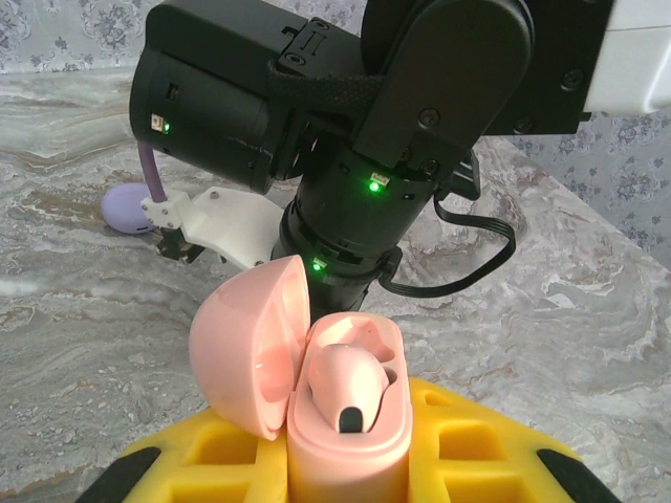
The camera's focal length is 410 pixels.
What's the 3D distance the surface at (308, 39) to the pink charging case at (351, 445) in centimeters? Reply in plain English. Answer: I get 15.1cm.
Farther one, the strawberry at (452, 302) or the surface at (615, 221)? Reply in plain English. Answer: I don't see any strawberry in this image.
